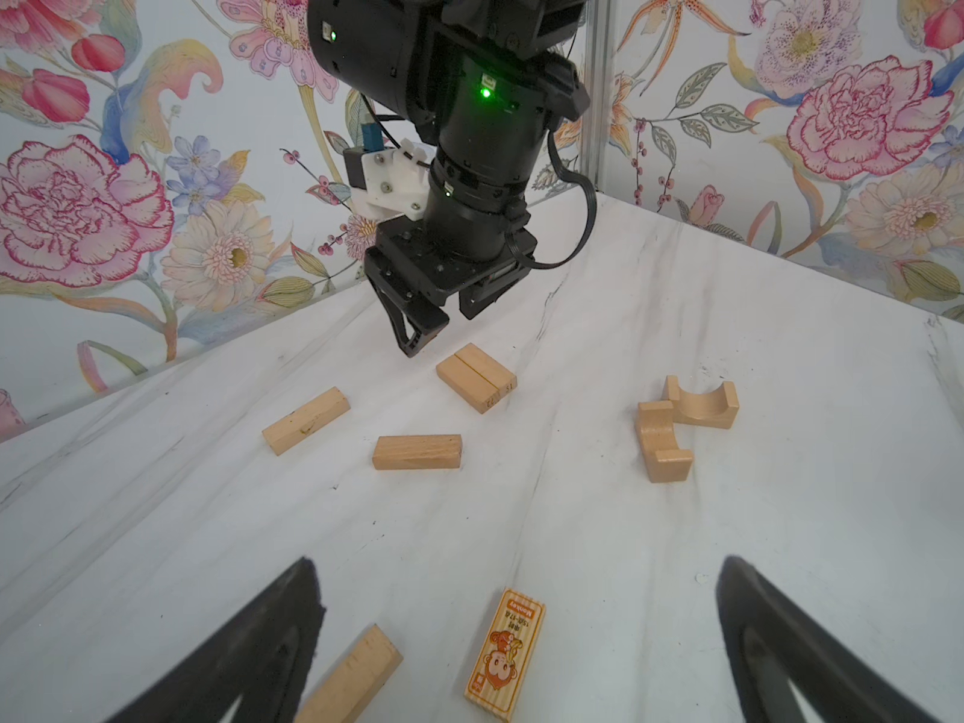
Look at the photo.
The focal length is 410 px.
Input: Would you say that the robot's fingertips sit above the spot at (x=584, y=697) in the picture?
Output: Yes
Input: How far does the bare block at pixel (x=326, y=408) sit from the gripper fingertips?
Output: Approximately 361 millimetres
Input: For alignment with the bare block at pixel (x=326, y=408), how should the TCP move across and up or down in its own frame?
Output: 186 millimetres left; 139 millimetres down
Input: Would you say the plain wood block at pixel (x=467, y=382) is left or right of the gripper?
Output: Left
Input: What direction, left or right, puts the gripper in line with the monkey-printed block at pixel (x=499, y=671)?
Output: Left
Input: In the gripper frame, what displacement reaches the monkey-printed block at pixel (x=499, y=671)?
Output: 10 millimetres left; 180 millimetres down; 75 millimetres forward
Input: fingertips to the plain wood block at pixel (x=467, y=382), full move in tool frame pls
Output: 49 millimetres left; 125 millimetres down; 296 millimetres forward
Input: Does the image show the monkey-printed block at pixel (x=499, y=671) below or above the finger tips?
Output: Below
